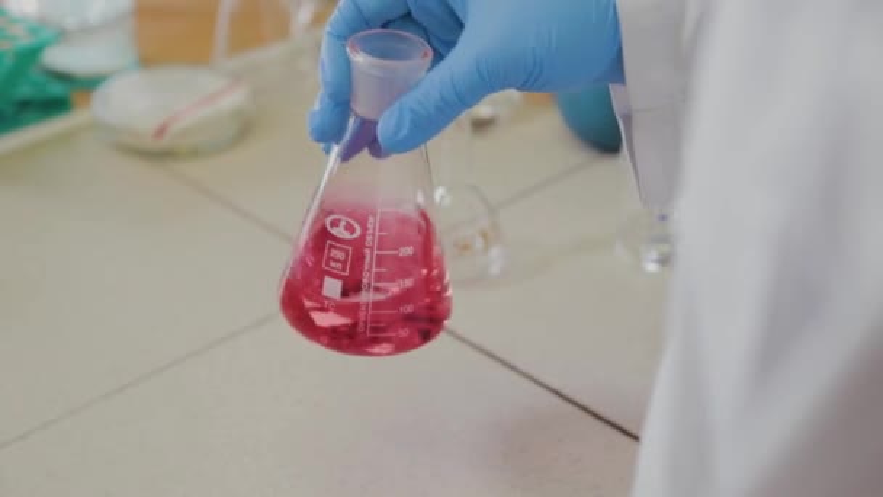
Question: Can you estimate how long the erlenmeyer flask at x=371, y=224 is in cm?
Answer: 14.3 cm.

Question: How long is the white petri dish in cm?
Answer: 10.0 cm.

Question: Which is nearest the camera out of the erlenmeyer flask at x=371, y=224 and the white petri dish?
Answer: The erlenmeyer flask.

